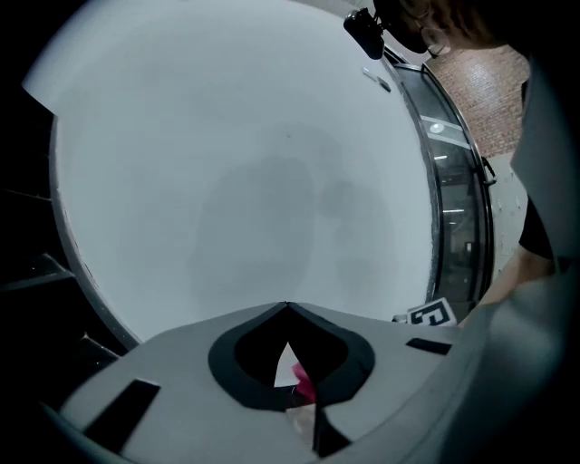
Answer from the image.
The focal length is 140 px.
What depth would a depth sensor at the camera report for the spot at (361, 304)?
A. 29.6 cm
B. 47.8 cm
C. 18.4 cm

A

What's the as-the-crow-flies distance from the spot at (331, 198) to the spot at (380, 138)?
A. 31.6 cm
B. 17.2 cm
C. 58.1 cm

A

Relative to the camera, is the spot at (380, 138) nearer than the spot at (289, 221)?
A. Yes
B. No

B

